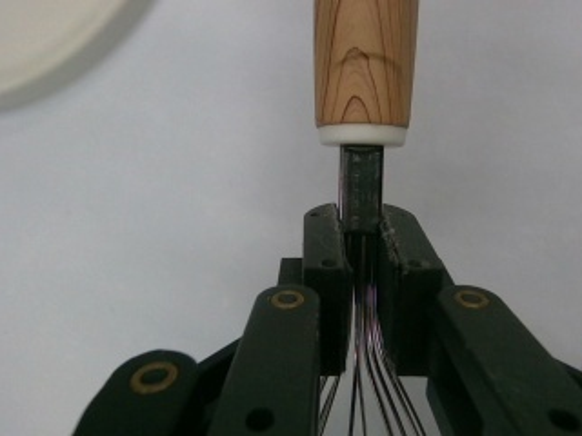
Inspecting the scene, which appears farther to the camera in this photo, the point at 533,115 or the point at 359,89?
the point at 533,115

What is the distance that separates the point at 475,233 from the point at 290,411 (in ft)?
0.349

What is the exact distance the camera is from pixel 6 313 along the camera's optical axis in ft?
0.625

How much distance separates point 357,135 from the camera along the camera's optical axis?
84 millimetres

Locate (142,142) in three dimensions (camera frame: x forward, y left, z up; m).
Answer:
(0.178, 0.064, 0.033)

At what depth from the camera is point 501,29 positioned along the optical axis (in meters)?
0.137

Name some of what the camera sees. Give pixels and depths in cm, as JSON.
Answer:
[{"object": "wooden handle", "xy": [364, 59], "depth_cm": 8.1}, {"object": "whisk", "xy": [362, 178], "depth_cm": 8.9}]

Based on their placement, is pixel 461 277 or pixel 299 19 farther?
pixel 299 19

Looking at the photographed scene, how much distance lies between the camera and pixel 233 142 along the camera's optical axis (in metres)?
0.164

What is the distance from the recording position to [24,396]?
0.182 metres

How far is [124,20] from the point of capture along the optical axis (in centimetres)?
18.4

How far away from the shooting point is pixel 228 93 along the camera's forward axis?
6.59 inches

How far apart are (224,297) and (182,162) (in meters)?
0.059

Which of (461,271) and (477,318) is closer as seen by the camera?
(477,318)

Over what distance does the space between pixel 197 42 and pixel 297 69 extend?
0.049 meters

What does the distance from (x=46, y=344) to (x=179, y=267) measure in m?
0.072

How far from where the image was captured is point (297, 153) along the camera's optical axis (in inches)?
6.11

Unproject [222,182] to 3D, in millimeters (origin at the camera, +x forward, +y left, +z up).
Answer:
(163, 27, 14)
